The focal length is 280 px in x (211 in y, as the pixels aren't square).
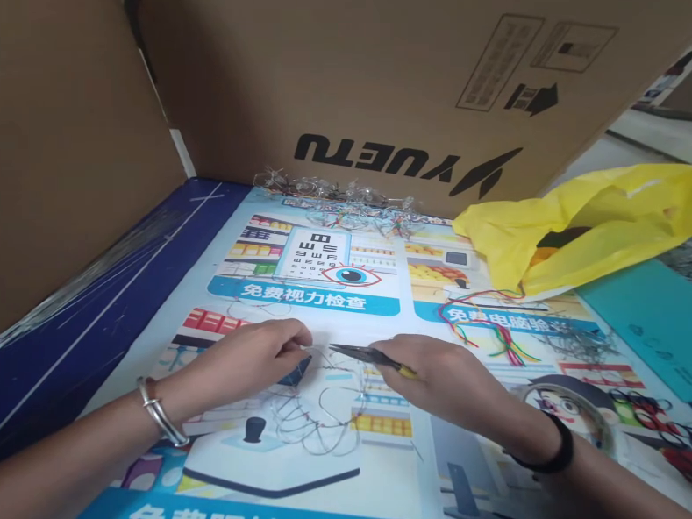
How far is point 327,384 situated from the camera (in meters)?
0.262

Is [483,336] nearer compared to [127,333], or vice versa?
[127,333]

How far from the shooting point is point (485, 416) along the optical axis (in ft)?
0.623

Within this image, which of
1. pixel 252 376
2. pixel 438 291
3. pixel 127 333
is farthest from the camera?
pixel 438 291

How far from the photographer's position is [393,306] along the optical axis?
0.364 metres

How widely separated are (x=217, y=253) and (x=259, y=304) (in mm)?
135

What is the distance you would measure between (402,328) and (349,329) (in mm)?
66

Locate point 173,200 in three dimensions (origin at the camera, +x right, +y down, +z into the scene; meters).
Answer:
(-0.318, -0.145, 0.499)

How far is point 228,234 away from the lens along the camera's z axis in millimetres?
441

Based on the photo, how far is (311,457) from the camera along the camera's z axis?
0.684ft

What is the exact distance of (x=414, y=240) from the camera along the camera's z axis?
0.506 metres

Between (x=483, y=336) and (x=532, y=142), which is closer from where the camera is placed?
(x=483, y=336)

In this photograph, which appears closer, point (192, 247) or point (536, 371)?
point (536, 371)

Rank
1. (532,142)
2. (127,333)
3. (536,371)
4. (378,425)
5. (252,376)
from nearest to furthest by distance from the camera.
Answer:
(252,376) → (378,425) → (127,333) → (536,371) → (532,142)

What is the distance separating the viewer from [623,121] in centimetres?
70.6

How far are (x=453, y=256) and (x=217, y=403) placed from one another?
433 millimetres

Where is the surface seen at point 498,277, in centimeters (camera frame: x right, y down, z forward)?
(21.9, 3.7, 42.2)

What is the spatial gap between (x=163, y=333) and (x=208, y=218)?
28.4cm

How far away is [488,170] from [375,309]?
0.371 meters

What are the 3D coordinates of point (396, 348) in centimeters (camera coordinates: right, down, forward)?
(4.2, 10.0, 22.9)

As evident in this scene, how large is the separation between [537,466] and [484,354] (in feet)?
0.513

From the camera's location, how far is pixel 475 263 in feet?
1.558

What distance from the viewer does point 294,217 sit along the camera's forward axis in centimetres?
51.0
